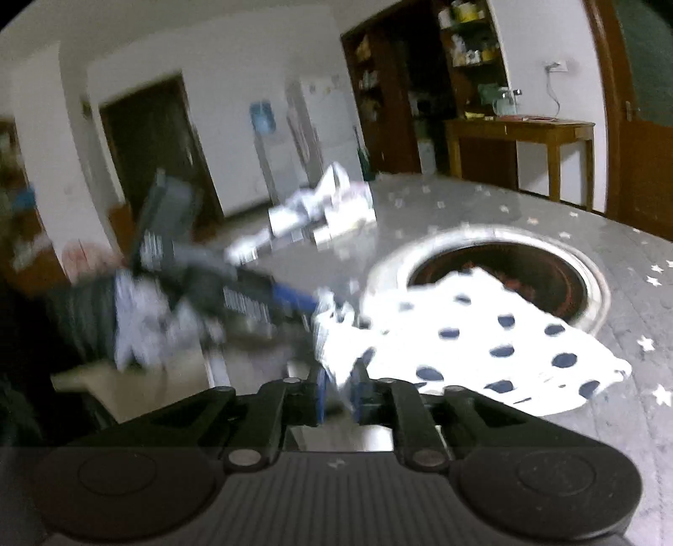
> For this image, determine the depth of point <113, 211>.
2.504 metres.
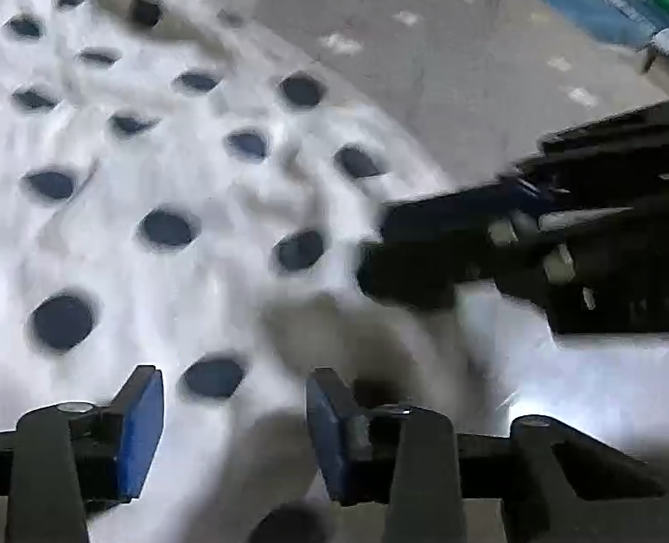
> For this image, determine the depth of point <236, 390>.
0.180 metres.
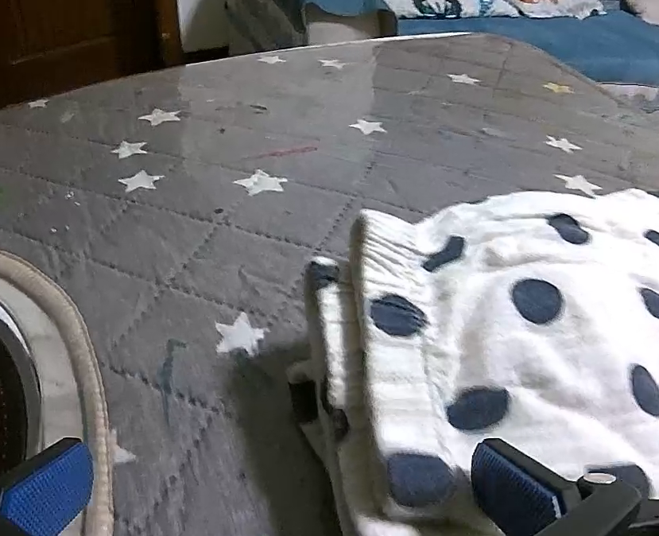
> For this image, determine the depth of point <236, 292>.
0.265 metres.
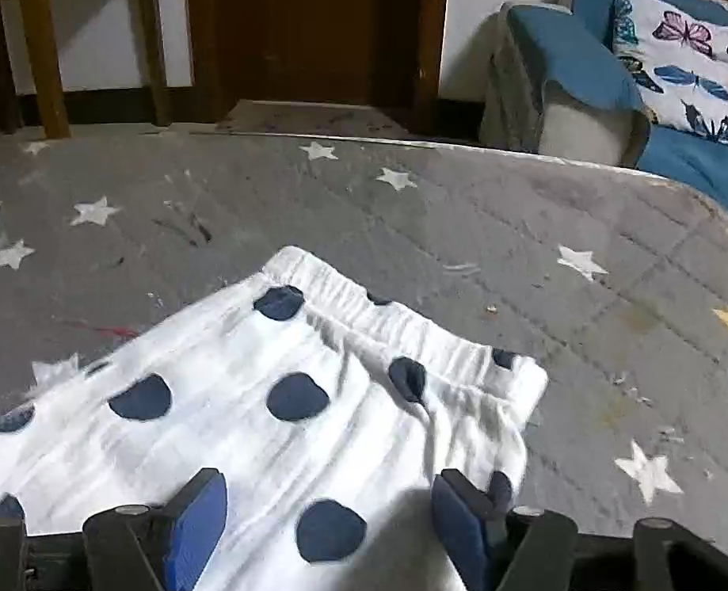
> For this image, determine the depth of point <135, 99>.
2.065 metres.
